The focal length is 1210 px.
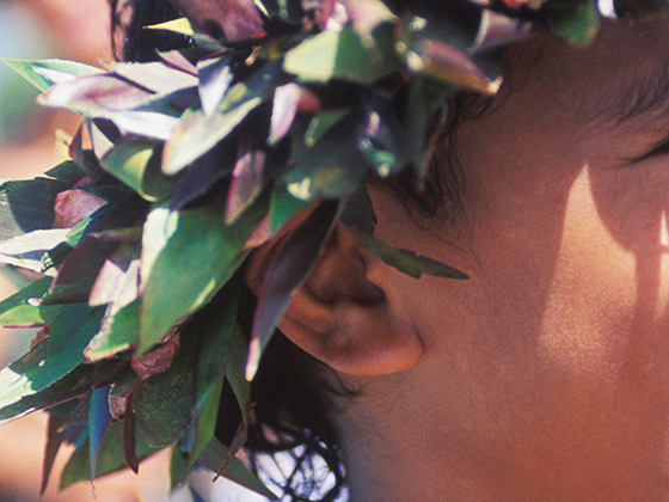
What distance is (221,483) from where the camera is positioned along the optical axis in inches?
98.6

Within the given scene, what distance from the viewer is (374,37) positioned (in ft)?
3.31

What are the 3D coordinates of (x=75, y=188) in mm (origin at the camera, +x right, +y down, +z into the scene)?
(-270, -65, 1246)

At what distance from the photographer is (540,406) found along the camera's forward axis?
1.26 metres

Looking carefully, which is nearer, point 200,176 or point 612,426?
point 200,176

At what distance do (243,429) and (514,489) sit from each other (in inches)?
12.1

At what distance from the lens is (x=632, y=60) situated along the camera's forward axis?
1.20 meters

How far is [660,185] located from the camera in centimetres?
120

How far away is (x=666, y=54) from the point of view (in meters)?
1.19

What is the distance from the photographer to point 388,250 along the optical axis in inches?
43.5

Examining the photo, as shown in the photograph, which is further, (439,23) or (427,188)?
(427,188)

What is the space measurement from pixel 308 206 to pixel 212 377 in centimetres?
28

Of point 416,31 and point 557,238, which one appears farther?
point 557,238

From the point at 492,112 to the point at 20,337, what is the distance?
76.6 inches

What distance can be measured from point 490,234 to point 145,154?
369 mm

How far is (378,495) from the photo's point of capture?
1.48 meters

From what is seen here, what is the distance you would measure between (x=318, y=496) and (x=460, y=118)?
87 cm

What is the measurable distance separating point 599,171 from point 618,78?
0.09m

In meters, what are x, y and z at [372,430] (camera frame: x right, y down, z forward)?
(0.04, 0.22, 1.46)

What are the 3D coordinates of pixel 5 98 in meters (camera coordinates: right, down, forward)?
(-0.87, -0.40, 3.14)

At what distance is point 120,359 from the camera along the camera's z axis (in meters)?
1.28
